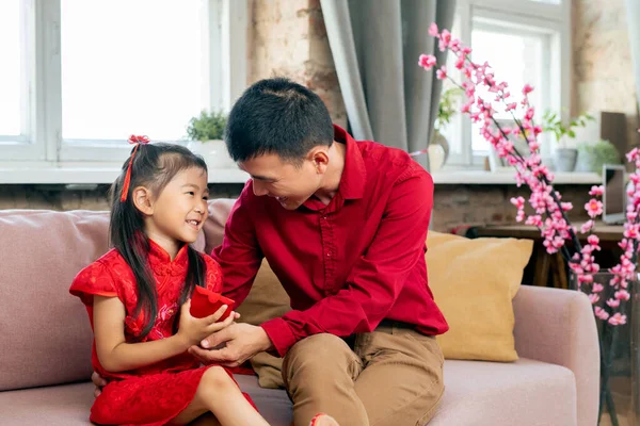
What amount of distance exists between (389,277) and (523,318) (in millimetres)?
728

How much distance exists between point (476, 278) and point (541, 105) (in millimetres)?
3100

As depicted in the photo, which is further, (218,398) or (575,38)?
(575,38)

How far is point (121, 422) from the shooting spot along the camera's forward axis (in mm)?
1650

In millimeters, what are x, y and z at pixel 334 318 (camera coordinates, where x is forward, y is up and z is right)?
(1781, -234, 32)

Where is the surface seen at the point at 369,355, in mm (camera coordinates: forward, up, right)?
(1910, -337, 117)

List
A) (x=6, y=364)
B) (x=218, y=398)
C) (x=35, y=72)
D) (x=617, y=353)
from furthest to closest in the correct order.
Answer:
(x=35, y=72) > (x=617, y=353) > (x=6, y=364) > (x=218, y=398)

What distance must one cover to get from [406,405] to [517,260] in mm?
838

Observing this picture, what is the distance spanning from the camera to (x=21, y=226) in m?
2.05

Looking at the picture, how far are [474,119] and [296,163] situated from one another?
913 mm

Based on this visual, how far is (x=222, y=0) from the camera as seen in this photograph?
361 cm

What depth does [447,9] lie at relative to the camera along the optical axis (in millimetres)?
3662

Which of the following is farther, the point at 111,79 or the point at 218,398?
the point at 111,79

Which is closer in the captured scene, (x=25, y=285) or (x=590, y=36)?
(x=25, y=285)

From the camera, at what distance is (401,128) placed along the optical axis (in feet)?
11.3

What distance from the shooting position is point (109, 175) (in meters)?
2.85

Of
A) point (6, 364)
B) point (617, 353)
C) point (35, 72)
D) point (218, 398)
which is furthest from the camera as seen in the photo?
point (35, 72)

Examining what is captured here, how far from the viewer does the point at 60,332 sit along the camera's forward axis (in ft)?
6.55

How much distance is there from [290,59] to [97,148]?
0.91 meters

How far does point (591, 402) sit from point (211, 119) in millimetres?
1784

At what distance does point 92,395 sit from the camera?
6.35 feet

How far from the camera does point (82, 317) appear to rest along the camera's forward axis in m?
2.04

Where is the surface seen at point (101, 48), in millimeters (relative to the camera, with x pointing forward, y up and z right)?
(3271, 669, -885)
